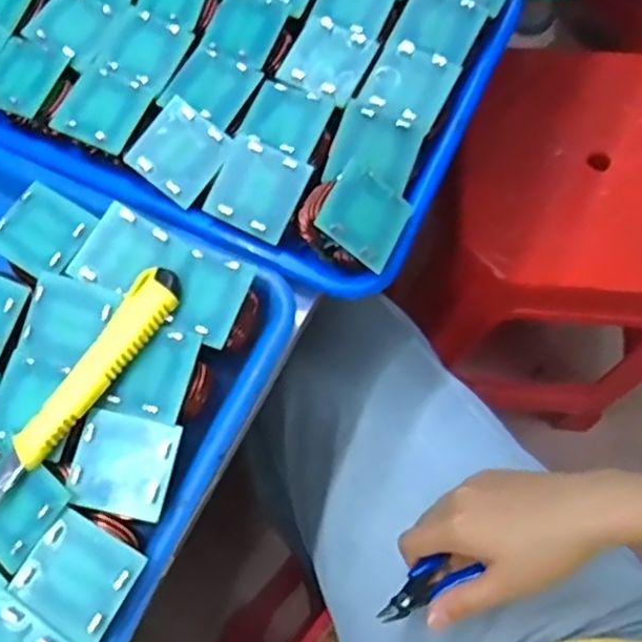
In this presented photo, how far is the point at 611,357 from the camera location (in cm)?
104.7

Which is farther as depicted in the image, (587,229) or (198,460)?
(587,229)

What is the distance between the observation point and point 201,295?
1.047 feet

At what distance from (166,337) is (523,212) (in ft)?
1.746

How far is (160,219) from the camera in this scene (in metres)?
0.356

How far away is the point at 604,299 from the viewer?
660 mm

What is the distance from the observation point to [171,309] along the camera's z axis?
312 mm

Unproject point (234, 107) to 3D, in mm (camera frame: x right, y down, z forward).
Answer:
(-49, -121, 357)

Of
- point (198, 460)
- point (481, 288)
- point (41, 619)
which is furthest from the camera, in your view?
point (481, 288)

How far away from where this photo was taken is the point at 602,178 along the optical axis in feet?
2.296

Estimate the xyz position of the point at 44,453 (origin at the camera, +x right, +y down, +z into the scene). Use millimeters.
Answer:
(-126, 60, 285)

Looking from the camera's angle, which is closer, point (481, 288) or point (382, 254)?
point (382, 254)

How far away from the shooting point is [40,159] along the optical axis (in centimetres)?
37.0

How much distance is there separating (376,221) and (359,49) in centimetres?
11.2

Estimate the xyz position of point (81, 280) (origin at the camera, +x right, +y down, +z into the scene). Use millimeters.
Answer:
(-124, -21, 322)

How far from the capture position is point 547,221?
723mm

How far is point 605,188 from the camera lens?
69.3 cm

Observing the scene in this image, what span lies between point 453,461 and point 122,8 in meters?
0.382

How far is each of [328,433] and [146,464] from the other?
22.1 cm

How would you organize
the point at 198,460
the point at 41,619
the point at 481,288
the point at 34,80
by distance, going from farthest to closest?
the point at 481,288 > the point at 34,80 > the point at 198,460 > the point at 41,619

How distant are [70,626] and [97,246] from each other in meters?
0.180
